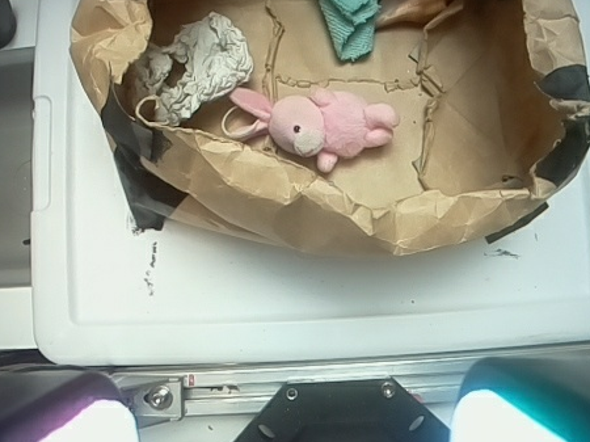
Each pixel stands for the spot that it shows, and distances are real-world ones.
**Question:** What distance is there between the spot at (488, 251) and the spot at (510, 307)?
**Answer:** approximately 4.2 centimetres

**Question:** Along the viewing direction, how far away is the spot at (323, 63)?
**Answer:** approximately 31.4 centimetres

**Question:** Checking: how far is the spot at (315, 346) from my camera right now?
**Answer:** approximately 29.0 centimetres

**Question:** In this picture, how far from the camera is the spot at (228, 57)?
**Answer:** approximately 28.8 centimetres

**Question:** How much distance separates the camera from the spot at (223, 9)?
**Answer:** approximately 31.8 centimetres

